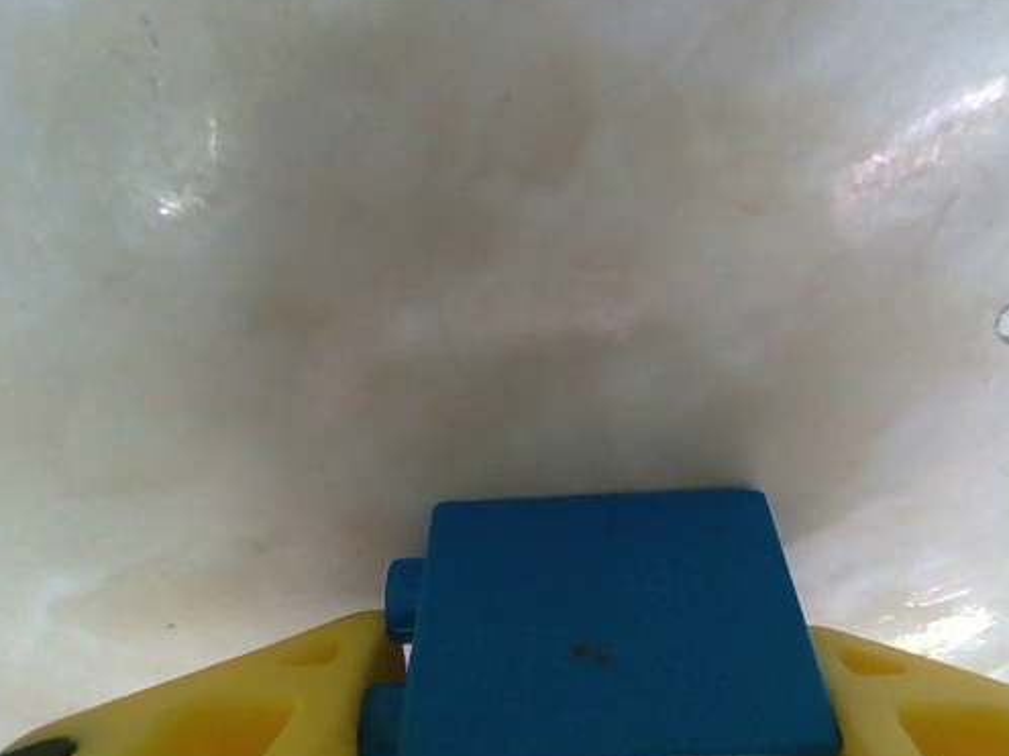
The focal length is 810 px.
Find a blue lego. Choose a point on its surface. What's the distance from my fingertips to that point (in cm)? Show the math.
Where the fingertips would meet: at (594, 661), depth ≈ 9.4 cm
Blue lego: at (616, 693), depth ≈ 7.3 cm
Forward = object depth - fingertip depth = 7.3 - 9.4 = -2.1 cm
Right of the fingertips ≈ 0.2 cm
Down from the fingertips ≈ -0.5 cm
Total distance = √(forward² + right² + down²) = √((-2.1)² + 0.2² + (-0.5)²) = 2.2 cm
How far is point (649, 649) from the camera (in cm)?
7.6
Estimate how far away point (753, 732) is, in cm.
7.0
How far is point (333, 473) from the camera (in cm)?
8.9
